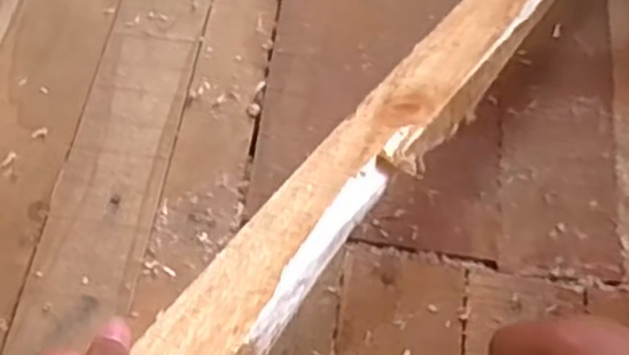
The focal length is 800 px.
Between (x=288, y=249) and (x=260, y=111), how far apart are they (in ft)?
0.90

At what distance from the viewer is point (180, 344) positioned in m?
0.40

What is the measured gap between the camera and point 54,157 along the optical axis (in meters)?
0.65

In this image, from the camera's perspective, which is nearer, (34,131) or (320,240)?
(320,240)

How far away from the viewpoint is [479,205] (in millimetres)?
665

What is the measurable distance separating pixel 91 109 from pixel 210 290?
1.034 ft

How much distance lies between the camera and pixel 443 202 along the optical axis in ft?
2.17

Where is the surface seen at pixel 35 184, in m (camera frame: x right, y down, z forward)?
(-0.229, 0.006, 0.635)

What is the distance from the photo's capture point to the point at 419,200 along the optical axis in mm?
661

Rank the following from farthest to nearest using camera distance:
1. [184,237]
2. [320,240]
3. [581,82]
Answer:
[581,82] → [184,237] → [320,240]

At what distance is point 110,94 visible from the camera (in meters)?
0.69

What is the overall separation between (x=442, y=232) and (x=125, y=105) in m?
0.28

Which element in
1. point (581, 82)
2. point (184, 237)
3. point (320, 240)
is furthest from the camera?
point (581, 82)

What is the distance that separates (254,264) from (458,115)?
0.19 metres

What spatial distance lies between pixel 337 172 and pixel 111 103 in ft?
0.92

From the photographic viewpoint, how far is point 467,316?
0.62 m

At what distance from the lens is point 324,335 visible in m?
0.60

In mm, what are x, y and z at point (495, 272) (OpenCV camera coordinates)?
(132, 71, 641)

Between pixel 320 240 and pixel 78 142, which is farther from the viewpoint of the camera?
pixel 78 142

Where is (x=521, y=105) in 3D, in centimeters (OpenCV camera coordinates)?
(16.9, -6.1, 71.8)

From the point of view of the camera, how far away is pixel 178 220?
63.4 centimetres

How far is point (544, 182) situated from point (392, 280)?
150 millimetres
